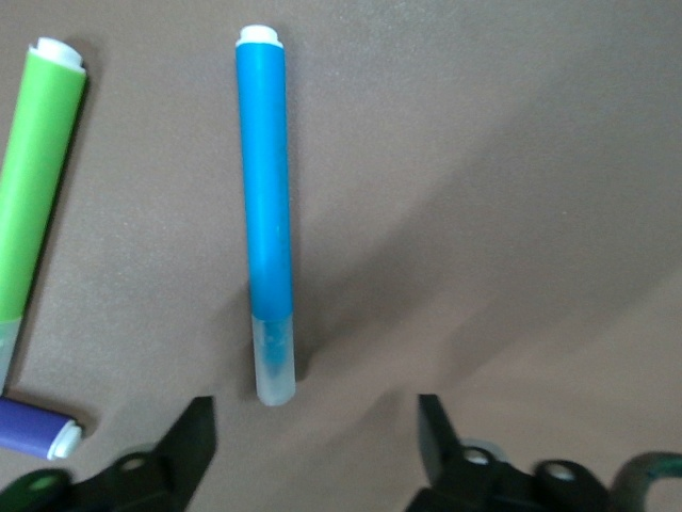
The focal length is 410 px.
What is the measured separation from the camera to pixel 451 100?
0.15 m

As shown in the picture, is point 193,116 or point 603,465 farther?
point 603,465

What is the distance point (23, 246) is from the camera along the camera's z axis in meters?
0.14

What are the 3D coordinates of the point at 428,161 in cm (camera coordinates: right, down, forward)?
(3.1, -3.5, 15.2)

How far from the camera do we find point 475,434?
0.593 ft

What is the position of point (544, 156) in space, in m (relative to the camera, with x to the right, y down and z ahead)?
(0.075, -0.038, 0.154)

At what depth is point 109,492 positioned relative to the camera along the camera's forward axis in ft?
0.32

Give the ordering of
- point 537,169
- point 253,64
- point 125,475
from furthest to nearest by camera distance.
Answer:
point 537,169 > point 253,64 > point 125,475

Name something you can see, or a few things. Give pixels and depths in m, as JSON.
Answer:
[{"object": "green pen", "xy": [37, 192], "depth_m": 0.136}, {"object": "dark purple pen", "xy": [37, 428], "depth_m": 0.155}]

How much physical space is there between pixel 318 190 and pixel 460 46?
7.1 cm

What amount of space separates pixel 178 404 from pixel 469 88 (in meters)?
0.17

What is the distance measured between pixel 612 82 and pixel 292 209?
0.13m

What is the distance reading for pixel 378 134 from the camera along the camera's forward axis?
0.15m

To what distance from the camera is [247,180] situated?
0.14 meters

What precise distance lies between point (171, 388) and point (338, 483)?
8.4 centimetres

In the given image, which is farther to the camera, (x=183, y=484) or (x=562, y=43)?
(x=562, y=43)

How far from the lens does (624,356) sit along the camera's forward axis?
17.7 centimetres

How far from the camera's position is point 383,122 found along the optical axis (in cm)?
14.8
